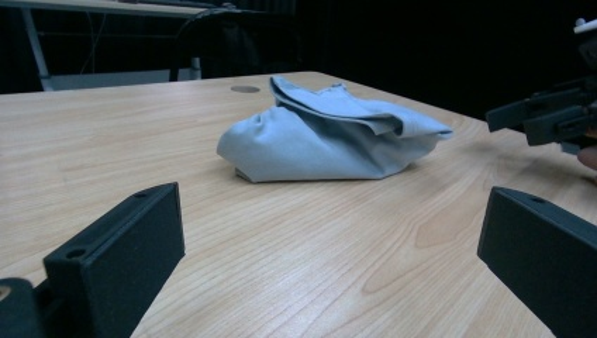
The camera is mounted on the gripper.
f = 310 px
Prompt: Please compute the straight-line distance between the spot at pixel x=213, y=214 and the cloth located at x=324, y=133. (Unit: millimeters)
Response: 119 millimeters

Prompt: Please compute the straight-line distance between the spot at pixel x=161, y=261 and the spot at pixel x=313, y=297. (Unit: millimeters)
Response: 99 millimeters

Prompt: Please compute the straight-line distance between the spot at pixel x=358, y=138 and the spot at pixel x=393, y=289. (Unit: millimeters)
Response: 139 millimeters

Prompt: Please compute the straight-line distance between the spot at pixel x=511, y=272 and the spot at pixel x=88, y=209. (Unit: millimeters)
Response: 232 millimeters

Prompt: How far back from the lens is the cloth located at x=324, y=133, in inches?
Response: 10.6 inches

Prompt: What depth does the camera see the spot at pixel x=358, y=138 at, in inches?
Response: 10.6 inches

